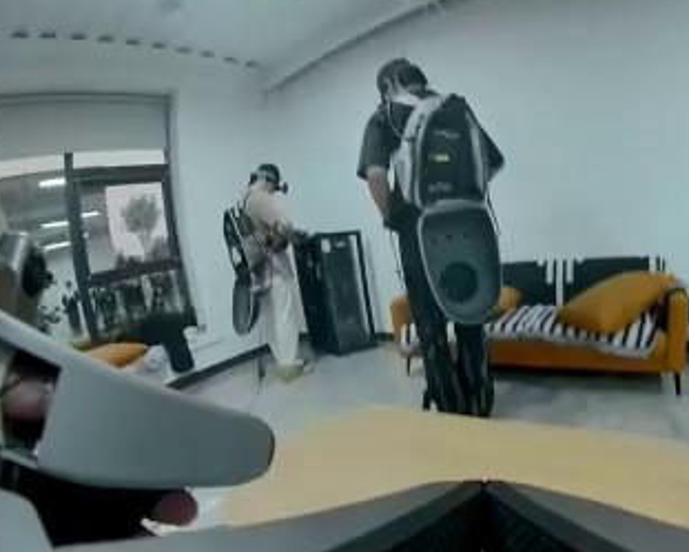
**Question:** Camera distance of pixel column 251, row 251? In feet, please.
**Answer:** 7.8

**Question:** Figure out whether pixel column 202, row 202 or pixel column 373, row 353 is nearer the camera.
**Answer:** pixel column 373, row 353

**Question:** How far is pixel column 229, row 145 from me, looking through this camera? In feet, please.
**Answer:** 10.7

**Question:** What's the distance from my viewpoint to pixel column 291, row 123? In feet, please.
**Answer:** 11.0

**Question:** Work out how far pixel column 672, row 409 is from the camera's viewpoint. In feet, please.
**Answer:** 2.8

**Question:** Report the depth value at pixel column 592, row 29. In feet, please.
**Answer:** 4.6

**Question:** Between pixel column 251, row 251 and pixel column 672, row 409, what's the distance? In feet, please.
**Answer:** 8.4

